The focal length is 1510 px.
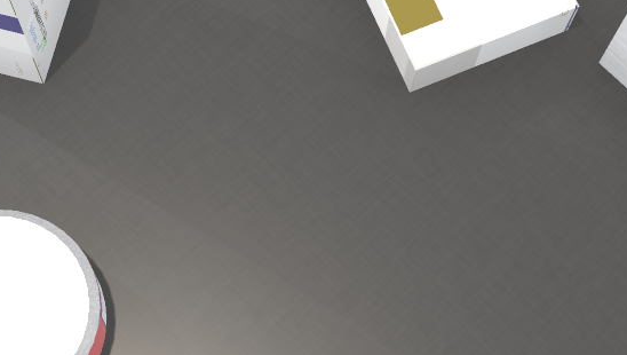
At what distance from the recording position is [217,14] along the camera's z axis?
27.25 inches

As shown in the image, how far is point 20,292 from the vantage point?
616 mm

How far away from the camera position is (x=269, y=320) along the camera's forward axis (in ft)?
2.137

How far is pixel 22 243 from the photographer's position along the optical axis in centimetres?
62.2

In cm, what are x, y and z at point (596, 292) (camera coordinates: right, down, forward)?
(12.4, 5.0, 65.9)

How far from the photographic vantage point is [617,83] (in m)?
0.689

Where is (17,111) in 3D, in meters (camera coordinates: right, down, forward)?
(-0.131, -0.029, 0.676)

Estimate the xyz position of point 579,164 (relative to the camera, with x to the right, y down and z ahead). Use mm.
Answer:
(120, -6, 677)

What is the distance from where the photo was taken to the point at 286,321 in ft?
2.138

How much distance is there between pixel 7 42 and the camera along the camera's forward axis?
63.9 centimetres

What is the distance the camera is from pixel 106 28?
0.689 meters

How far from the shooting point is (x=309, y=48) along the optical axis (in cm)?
68.9
